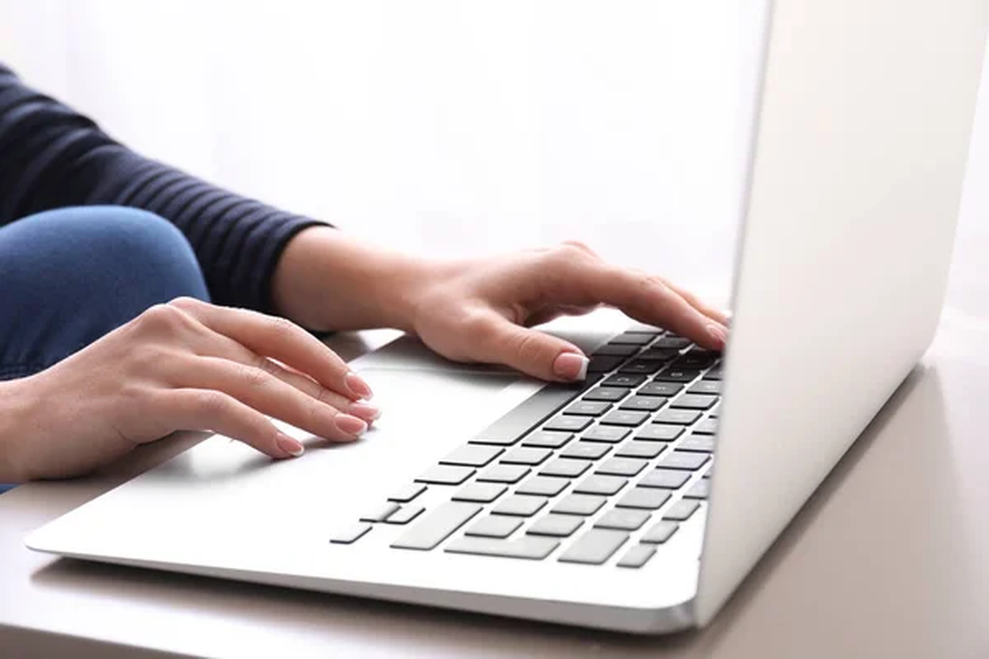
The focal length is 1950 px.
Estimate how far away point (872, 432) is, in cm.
89.6
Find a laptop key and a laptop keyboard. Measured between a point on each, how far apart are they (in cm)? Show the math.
Laptop key: pixel (531, 412), depth ≈ 90.2 cm
Laptop keyboard: pixel (576, 463), depth ≈ 81.6 cm
Offset across the image ≈ 2.4 cm
Depth offset = 90.2 - 81.6 = 8.6 cm
Distance = sqrt(offset across the image^2 + depth offset^2) = sqrt(2.4^2 + 8.6^2) = 8.9 cm
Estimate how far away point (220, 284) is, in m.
1.163
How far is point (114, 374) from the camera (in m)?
0.887
